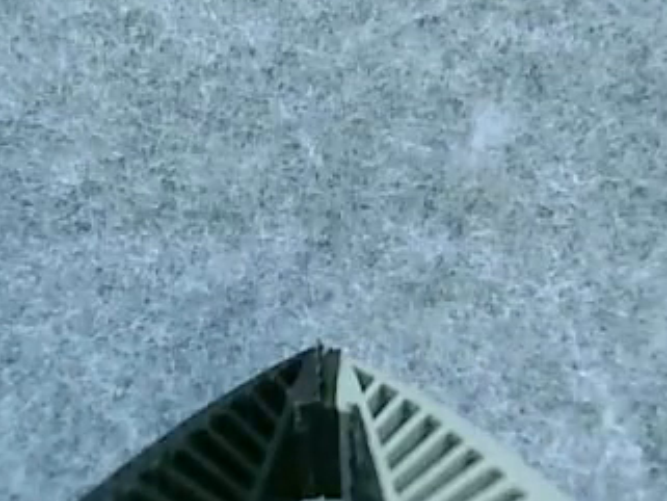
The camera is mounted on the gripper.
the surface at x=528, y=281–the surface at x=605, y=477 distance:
1 inch
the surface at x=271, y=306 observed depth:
5 inches
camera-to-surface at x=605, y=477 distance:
5 inches
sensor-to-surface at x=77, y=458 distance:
5 inches
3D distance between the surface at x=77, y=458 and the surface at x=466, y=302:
2 inches
